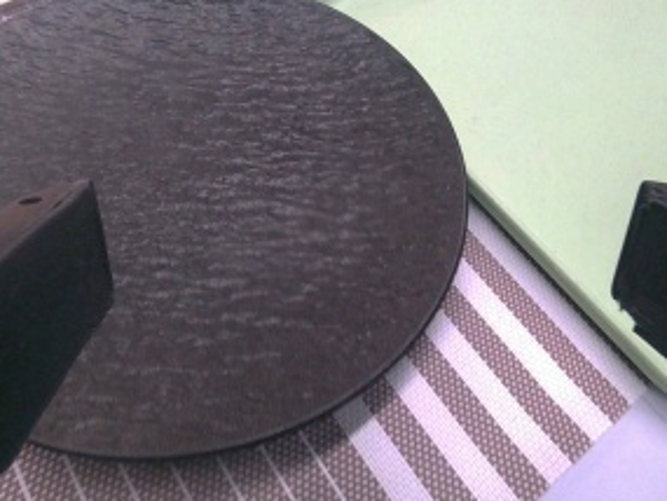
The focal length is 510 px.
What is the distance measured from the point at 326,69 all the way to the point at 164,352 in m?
0.137

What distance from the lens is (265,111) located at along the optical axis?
0.210m

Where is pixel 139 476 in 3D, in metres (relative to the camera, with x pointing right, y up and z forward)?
(-0.058, -0.067, 0.150)

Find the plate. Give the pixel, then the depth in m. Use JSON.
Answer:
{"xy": [186, 200], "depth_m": 0.187}

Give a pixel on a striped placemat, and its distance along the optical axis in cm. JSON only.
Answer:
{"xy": [490, 410], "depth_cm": 17.1}

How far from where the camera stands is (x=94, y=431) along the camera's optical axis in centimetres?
13.6

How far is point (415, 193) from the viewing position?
7.52 inches

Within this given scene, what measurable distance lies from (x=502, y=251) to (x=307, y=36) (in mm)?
128

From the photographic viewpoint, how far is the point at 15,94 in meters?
0.195

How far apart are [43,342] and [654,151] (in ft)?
0.855

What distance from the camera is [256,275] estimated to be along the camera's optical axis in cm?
17.3

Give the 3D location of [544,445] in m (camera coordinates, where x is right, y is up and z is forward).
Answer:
(0.069, -0.064, 0.167)

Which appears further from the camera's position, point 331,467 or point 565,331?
point 565,331

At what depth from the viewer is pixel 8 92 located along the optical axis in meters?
0.195

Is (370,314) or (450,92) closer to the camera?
(370,314)

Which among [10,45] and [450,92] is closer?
[10,45]

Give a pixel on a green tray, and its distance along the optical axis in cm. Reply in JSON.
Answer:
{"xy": [560, 94], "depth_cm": 25.0}

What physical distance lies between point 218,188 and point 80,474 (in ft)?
0.340

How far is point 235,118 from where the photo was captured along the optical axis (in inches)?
8.16

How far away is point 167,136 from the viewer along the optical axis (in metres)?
0.200
